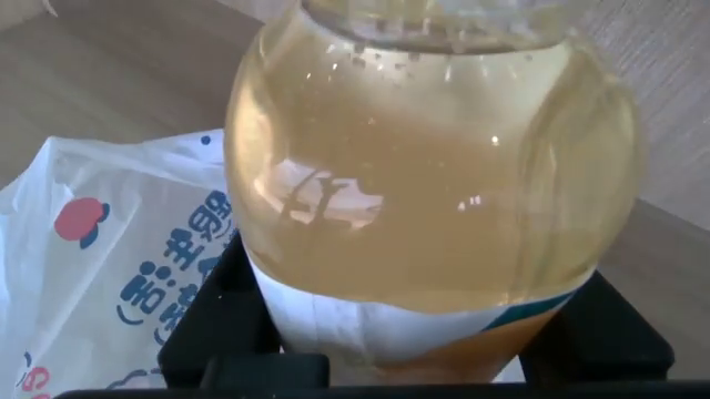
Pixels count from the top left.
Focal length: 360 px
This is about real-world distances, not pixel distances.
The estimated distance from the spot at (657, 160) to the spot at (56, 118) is 58 cm.
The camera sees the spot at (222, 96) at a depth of 41 cm.
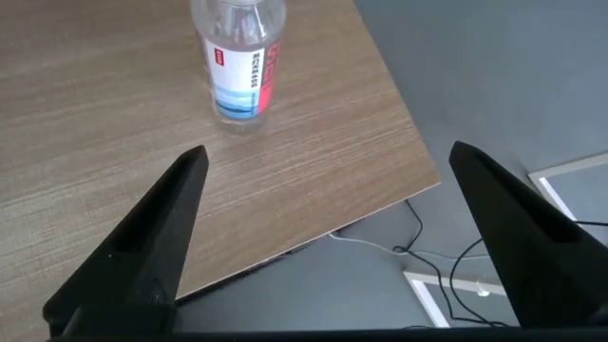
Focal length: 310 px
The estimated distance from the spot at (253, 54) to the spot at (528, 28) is 180 cm.
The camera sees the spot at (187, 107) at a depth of 33 cm.
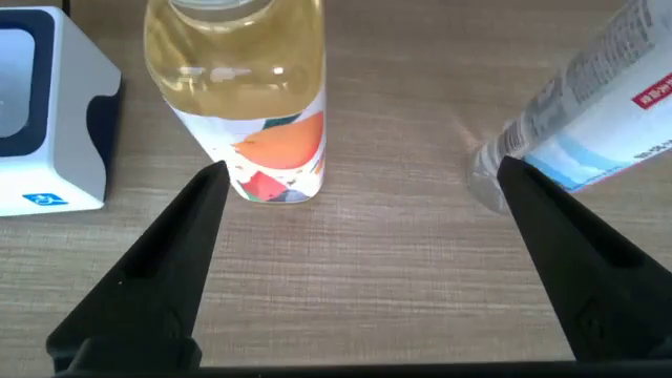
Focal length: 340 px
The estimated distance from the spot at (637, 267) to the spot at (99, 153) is 27 cm.
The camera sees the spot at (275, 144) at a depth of 14 cm.
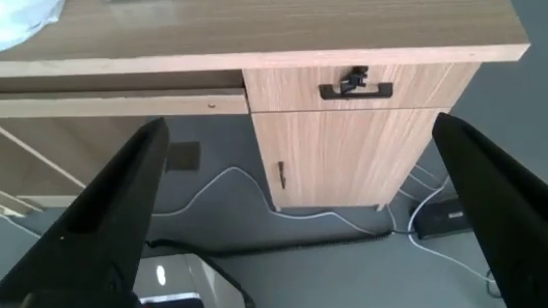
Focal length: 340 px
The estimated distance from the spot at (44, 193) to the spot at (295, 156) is 80 cm.
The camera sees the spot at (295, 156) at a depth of 71 cm.
